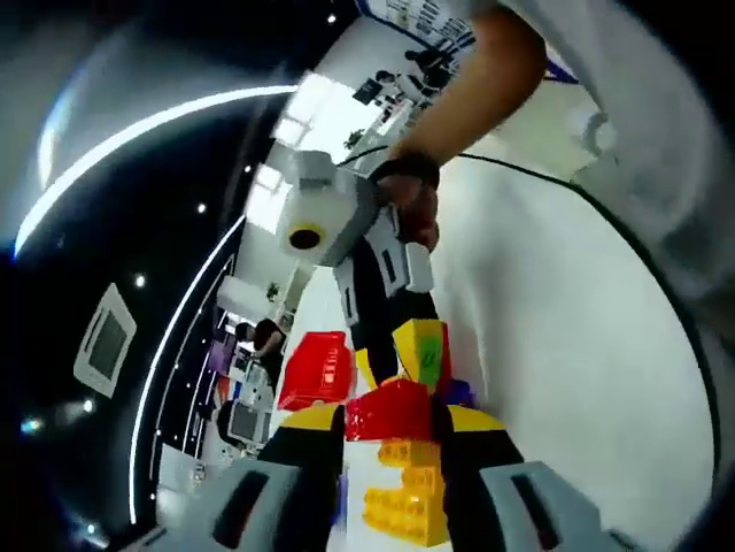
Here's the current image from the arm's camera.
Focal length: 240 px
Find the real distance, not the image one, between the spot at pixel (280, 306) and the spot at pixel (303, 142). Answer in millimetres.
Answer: Roughly 3311 mm in a straight line.
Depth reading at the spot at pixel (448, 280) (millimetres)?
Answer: Roughly 255 mm.
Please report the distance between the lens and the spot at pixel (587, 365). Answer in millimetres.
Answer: 99 mm from the camera.
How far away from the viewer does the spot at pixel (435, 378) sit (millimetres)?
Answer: Close to 143 mm.
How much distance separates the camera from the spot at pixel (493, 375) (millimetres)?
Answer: About 159 mm.
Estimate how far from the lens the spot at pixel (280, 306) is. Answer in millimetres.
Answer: The depth is 3851 mm.
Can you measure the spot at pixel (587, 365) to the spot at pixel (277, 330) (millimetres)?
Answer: It's about 2556 mm.
